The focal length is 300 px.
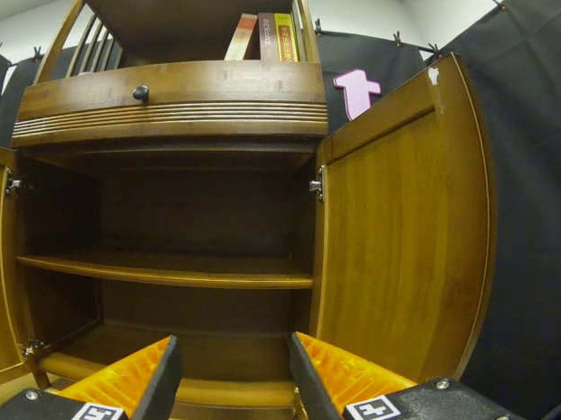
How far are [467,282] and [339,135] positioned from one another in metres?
0.256

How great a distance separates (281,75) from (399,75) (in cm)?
89.4

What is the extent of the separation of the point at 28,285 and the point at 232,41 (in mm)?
790

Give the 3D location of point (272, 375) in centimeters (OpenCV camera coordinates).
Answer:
(0.2, 41.7, 55.2)

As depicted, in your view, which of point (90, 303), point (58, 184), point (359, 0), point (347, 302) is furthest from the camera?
point (359, 0)

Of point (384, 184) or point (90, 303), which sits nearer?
point (384, 184)

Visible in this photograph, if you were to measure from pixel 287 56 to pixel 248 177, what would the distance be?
391 millimetres

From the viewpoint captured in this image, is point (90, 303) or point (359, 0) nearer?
point (90, 303)

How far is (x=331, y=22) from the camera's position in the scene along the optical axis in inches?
52.91

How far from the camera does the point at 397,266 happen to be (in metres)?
0.227

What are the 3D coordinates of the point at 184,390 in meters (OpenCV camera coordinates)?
(-0.165, 0.405, 0.441)

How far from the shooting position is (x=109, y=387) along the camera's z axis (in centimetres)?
8.2

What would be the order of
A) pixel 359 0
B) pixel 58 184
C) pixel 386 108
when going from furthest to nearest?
1. pixel 359 0
2. pixel 58 184
3. pixel 386 108

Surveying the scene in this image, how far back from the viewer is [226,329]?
2.581 ft

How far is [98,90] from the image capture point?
14.88 inches

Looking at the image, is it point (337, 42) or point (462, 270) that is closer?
point (462, 270)

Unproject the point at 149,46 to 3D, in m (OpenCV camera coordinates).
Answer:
(-0.445, -0.683, 0.820)

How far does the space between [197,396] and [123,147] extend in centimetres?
53.1

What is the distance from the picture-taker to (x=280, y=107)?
0.408m

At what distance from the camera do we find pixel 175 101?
39.0 cm

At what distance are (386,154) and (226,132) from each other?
0.774 feet

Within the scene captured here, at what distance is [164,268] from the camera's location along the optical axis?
1.522ft

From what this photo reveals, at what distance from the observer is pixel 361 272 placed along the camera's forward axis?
296 mm
